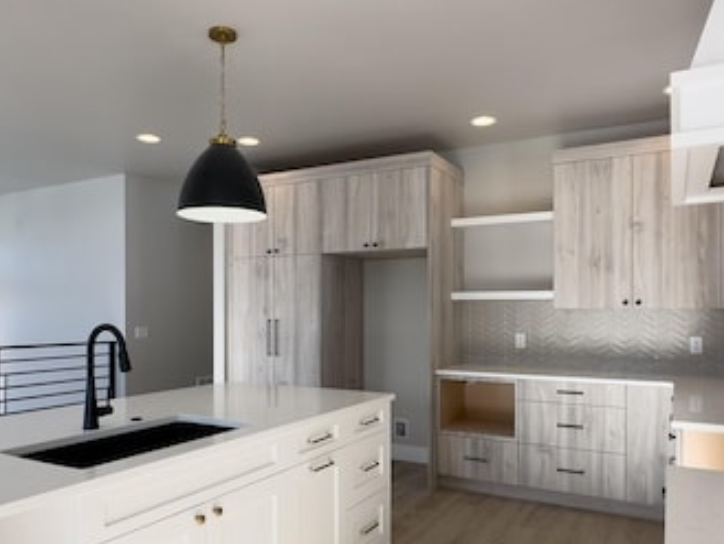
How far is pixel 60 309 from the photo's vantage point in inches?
247

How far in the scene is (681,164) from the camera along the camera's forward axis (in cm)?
151

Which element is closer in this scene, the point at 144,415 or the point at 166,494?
the point at 166,494

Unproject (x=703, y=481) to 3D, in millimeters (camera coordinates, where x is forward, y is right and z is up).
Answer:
(1349, 811, -506)

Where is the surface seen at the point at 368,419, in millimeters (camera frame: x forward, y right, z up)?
(2731, 27, -728)

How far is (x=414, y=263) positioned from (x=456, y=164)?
0.88m

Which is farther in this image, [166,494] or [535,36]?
[535,36]

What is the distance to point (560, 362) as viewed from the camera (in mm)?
4361

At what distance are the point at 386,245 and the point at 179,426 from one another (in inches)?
98.3

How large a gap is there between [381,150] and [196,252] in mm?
2822

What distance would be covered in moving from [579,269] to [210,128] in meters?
2.86

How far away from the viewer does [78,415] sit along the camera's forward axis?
7.20ft

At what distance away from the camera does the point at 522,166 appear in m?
4.76

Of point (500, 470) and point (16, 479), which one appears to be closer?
point (16, 479)

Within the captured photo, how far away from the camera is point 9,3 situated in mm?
2781

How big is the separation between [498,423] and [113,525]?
339cm

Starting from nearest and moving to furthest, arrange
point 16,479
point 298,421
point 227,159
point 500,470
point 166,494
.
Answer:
point 16,479 < point 166,494 < point 298,421 < point 227,159 < point 500,470

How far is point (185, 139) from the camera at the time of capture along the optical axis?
4808mm

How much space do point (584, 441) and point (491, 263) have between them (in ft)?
5.25

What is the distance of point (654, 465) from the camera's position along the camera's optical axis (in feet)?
11.5

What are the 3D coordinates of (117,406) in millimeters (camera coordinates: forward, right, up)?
(2414, -1059, -591)

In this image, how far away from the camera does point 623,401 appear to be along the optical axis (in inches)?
143

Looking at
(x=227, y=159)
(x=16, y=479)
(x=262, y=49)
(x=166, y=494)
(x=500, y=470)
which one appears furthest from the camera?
(x=500, y=470)
